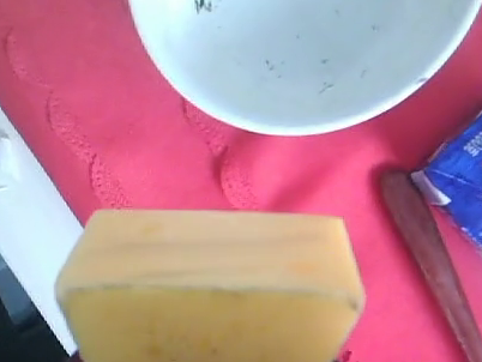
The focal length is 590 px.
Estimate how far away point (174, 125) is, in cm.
27.5
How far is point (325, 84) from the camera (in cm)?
25.2
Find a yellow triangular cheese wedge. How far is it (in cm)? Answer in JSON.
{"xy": [212, 317], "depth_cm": 8.6}
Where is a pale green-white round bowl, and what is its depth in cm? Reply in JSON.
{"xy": [309, 30], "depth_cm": 25.5}
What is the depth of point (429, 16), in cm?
21.7
